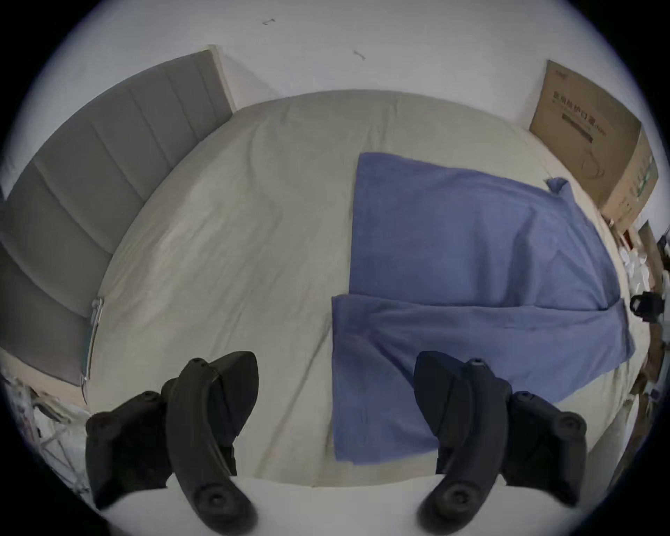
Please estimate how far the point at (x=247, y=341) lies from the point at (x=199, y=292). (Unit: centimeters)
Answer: 9.2
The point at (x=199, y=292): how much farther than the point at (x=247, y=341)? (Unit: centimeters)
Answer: 3.0
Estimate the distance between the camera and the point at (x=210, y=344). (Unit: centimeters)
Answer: 16.7
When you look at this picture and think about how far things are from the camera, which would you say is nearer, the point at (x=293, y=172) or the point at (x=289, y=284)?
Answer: point at (x=289, y=284)
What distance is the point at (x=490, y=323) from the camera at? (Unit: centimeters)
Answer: 15.2
